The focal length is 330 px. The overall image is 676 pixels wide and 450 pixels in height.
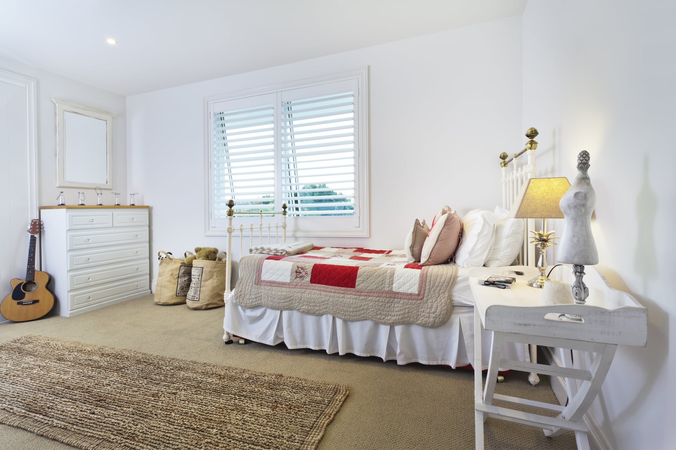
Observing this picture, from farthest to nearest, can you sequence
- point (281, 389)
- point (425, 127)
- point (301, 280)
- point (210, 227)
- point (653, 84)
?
point (210, 227), point (425, 127), point (301, 280), point (281, 389), point (653, 84)

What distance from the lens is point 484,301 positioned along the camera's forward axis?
1200 millimetres

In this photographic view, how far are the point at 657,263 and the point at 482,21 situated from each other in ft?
8.45

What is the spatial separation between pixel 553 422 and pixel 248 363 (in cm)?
166

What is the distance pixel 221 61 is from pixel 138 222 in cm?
211

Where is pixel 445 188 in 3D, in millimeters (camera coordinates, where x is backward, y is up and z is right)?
(-2918, 321, 949)

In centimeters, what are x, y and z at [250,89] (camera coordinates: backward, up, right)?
(-363, 149, -97)

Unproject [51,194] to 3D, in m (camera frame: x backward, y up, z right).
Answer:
(-3.48, 0.32, -3.02)

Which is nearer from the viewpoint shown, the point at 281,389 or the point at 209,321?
the point at 281,389

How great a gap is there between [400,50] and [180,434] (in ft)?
10.6

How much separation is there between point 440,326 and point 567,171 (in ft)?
3.57

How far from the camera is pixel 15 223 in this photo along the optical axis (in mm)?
3186

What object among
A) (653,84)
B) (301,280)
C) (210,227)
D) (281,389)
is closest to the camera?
(653,84)

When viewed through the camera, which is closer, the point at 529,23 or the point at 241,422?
the point at 241,422

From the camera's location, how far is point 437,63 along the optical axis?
2928 millimetres

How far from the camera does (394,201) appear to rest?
10.1 ft

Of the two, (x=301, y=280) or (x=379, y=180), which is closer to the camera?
(x=301, y=280)

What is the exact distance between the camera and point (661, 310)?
0.92 meters

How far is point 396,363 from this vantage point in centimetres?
213

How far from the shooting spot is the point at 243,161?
3.67m

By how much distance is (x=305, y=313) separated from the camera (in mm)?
2242

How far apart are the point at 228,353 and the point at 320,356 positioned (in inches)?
25.5

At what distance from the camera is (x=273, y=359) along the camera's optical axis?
2197mm
